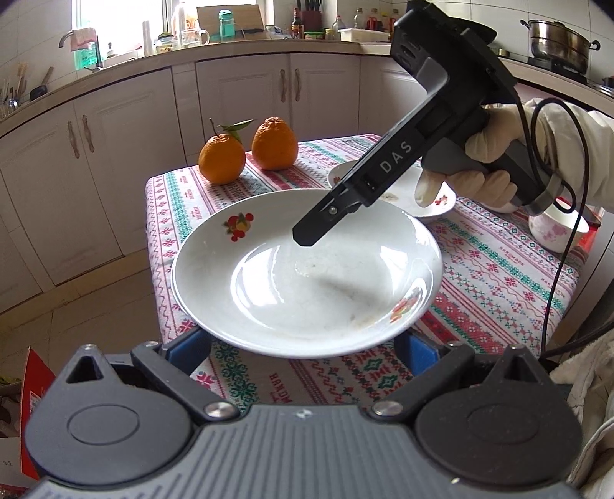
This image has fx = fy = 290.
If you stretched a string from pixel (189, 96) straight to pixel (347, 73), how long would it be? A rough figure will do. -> ~71 centimeters.
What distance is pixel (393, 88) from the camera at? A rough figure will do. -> ~102 centimeters.
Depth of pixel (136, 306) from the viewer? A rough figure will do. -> ~97 centimeters.
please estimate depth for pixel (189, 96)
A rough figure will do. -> ~85 centimeters.
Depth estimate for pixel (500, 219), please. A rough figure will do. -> ~36 centimeters.
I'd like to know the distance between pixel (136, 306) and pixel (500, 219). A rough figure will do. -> ~117 centimeters.
